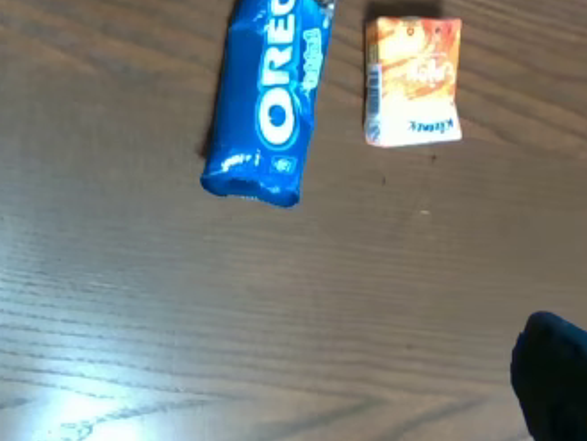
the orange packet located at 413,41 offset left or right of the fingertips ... 10 centimetres right
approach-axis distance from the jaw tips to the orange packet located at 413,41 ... 25 centimetres
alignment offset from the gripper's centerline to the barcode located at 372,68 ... 8 centimetres right / 4 centimetres down
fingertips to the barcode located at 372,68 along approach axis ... 25 centimetres
